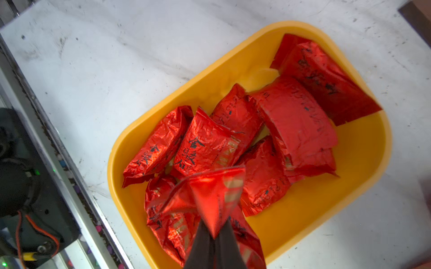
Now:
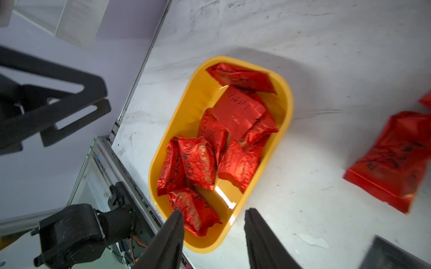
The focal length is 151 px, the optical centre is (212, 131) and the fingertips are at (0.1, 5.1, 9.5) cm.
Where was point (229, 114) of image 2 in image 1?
[294, 123]
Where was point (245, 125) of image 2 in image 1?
[306, 148]
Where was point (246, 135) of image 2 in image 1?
[299, 160]
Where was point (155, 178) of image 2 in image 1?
[126, 157]
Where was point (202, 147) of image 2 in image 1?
[232, 146]
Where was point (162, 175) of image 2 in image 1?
[144, 158]
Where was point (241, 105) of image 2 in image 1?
[313, 121]
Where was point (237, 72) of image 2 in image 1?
[336, 76]
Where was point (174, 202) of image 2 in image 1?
[153, 207]
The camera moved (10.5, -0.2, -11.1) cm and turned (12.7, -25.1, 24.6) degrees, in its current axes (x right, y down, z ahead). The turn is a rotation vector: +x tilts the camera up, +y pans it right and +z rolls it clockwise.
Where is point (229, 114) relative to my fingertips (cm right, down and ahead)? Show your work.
In image 1: (294, 123)
Lens distortion: small
With the camera's turn undone = (294, 123) rotated by (-12.7, 25.1, -24.6) degrees = (401, 94)
Shift in x = 401 − 229 = 172 px
Pixels from centre = 401 − 212 = 189 px
Depth = (focal length × move right − pixels from centre × move ahead) ÷ shift = (151 × 10.5 − 189 × (-11.1)) ÷ 172 = (1585.5 − (-2097.9)) ÷ 172 = 3683.4 ÷ 172 = 21.4 cm
Right of the camera = (x − centre x) × depth ÷ focal length = (229 − 212) × 21.4 ÷ 151 = 2.4 cm
Down from the camera = (y − centre y) × depth ÷ focal length = (114 − 131) × 21.4 ÷ 151 = -2.4 cm
Offset = (right, down, depth) − fingertips = (2.4, -2.4, 21.4) − (0.1, 5.1, 9.5) = (2.3, -7.5, 11.9) cm
Between the fingers? no
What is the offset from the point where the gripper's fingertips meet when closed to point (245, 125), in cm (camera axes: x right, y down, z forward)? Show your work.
In image 1: (306, 148)
Lens distortion: small
With the camera's turn undone = (306, 148) rotated by (-12.7, 25.1, -24.6) degrees = (454, 116)
Shift in x = 454 − 245 = 209 px
Pixels from centre = 454 − 212 = 242 px
Depth = (focal length × move right − pixels from centre × move ahead) ÷ shift = (151 × 10.5 − 242 × (-11.1)) ÷ 209 = (1585.5 − (-2686.2)) ÷ 209 = 4271.7 ÷ 209 = 20.4 cm
Right of the camera = (x − centre x) × depth ÷ focal length = (245 − 212) × 20.4 ÷ 151 = 4.5 cm
Down from the camera = (y − centre y) × depth ÷ focal length = (125 − 131) × 20.4 ÷ 151 = -0.8 cm
Offset = (right, down, depth) − fingertips = (4.5, -0.8, 20.4) − (0.1, 5.1, 9.5) = (4.4, -5.9, 10.9) cm
Between the fingers? no
